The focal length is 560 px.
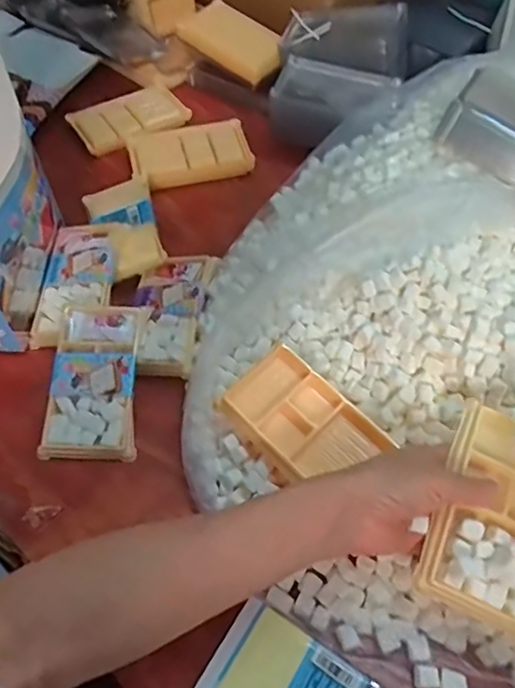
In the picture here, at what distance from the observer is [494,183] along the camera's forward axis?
1.714 ft

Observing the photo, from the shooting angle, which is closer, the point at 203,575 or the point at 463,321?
the point at 203,575

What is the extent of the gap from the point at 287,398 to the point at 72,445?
18.1cm

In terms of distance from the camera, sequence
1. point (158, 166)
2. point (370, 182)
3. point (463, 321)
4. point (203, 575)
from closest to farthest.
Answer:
point (203, 575) → point (463, 321) → point (370, 182) → point (158, 166)

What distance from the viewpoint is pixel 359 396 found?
463mm

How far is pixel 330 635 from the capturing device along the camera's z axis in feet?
1.283

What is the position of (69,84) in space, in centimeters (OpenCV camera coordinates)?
(-25.3, -34.8, 74.4)

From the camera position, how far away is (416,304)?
1.561ft

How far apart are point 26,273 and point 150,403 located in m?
0.163

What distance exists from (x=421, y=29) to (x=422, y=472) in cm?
60.3

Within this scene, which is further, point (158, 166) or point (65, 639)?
point (158, 166)

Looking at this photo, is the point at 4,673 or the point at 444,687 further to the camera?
the point at 444,687

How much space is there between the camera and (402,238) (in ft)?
1.587

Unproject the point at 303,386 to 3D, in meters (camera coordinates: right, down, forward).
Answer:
(0.036, 0.034, 0.444)

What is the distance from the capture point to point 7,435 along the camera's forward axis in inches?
18.70

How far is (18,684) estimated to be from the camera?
28.1 centimetres

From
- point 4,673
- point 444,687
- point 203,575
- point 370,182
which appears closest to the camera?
point 4,673

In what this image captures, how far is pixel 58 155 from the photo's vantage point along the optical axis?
653 mm

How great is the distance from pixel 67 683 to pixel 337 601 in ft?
0.603

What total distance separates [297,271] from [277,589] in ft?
0.841

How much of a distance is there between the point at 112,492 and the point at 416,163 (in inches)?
15.99

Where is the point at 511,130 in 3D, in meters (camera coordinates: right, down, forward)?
(0.231, -0.194, 0.510)

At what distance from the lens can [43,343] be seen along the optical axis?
532 mm
